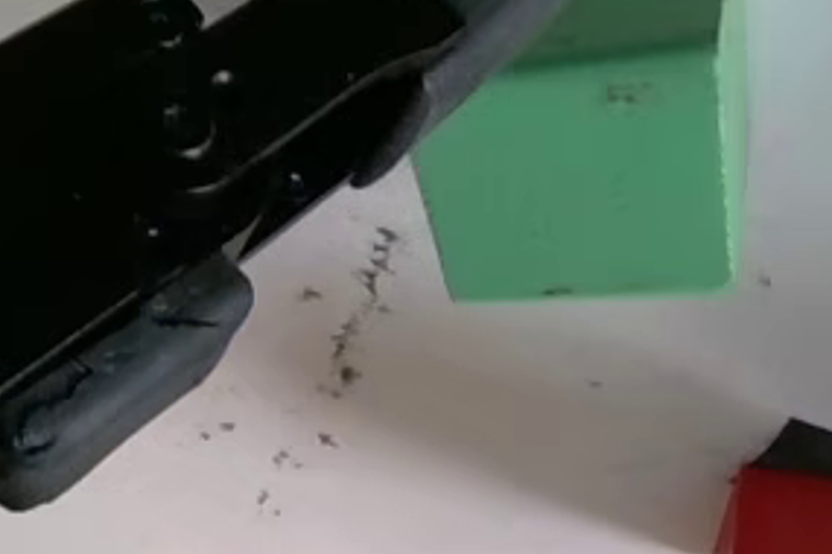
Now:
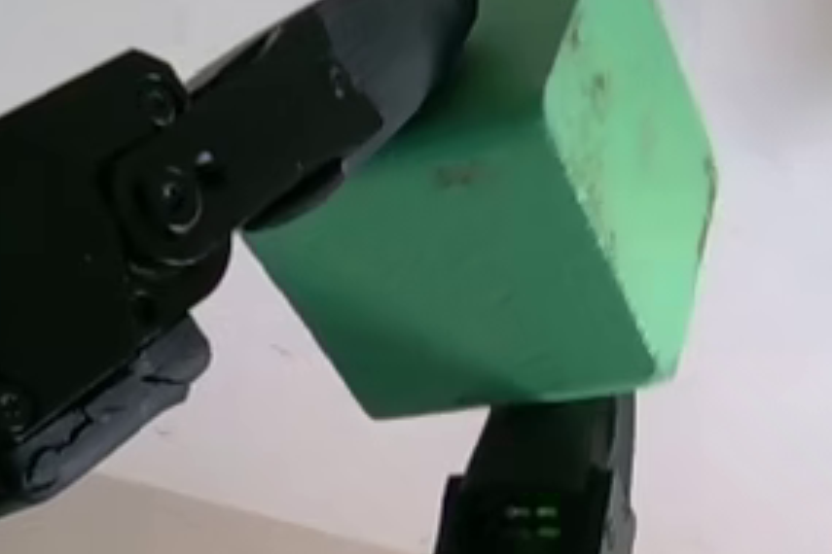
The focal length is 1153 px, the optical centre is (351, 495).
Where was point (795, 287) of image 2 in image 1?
out of view
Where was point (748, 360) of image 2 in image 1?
out of view
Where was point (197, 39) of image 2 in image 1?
out of view
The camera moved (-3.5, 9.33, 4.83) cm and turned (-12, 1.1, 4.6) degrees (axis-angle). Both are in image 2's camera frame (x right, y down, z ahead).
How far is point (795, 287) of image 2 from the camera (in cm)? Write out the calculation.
Match in image 1: out of view, so can't triangulate
Depth by eye ~ 41.4 cm
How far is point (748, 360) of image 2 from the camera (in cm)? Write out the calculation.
Match in image 1: out of view, so can't triangulate
Depth by eye ~ 45.4 cm
